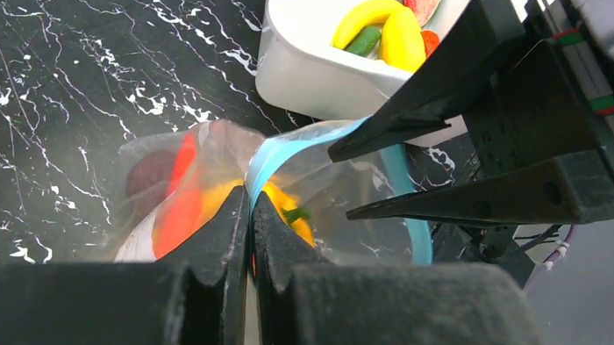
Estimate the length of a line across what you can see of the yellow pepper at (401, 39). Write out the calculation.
True size ≈ 5.4 cm
Opposite edges: (381, 39), (423, 39)
Size in pixels = 423 - 381 = 42 px
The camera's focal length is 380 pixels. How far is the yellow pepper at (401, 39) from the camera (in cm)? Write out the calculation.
Distance = focal length · true size / size in pixels = 380 · 5.4 / 42 = 48.9 cm
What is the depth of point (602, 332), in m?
0.48
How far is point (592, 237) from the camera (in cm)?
54.3
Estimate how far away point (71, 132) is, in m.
0.38
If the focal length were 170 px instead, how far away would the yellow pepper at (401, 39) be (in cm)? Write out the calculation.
Distance = focal length · true size / size in pixels = 170 · 5.4 / 42 = 21.9 cm
